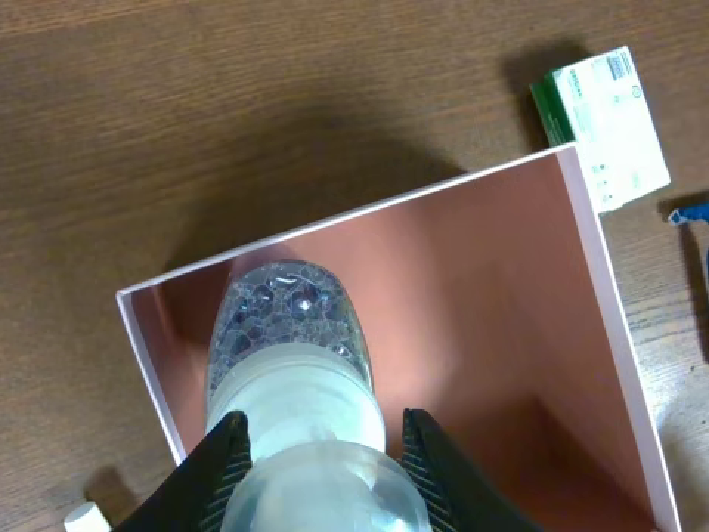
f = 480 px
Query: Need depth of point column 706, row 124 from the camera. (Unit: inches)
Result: About 13.0 in.
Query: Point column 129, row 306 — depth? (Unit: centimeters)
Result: About 17.5 cm.
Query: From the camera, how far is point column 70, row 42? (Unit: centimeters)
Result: About 24.1 cm.
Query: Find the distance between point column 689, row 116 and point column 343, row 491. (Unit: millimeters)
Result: About 364 mm.
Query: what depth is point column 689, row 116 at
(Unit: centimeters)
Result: About 32.6 cm.
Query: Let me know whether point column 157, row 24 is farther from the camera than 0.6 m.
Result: No.
